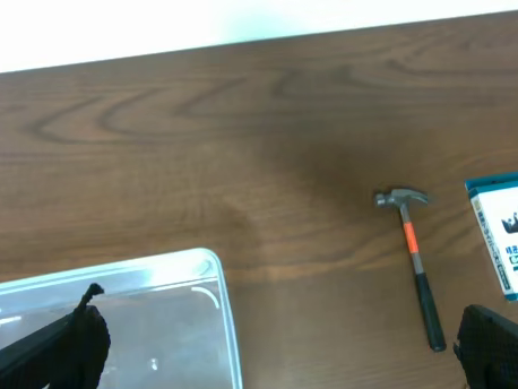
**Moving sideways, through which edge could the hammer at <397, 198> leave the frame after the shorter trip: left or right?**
right

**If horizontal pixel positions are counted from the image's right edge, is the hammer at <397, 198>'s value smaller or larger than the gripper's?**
smaller

